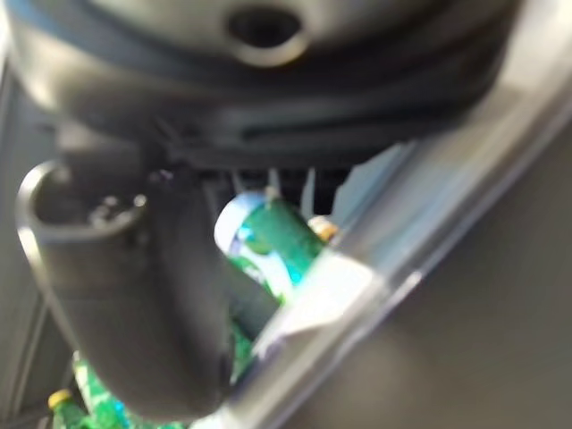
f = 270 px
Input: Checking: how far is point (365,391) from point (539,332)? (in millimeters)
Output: roughly 59 millimeters
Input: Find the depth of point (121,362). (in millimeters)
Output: I'd estimate 73 millimeters.
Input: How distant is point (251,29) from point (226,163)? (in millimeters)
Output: Estimated: 29 millimeters.
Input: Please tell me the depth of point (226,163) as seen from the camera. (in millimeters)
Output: It's roughly 66 millimeters from the lens.
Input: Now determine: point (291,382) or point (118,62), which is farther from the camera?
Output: Point (291,382) lies farther out.
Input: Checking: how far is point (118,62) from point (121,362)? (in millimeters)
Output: Estimated: 73 millimeters.
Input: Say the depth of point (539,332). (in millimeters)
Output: The depth is 84 millimeters.
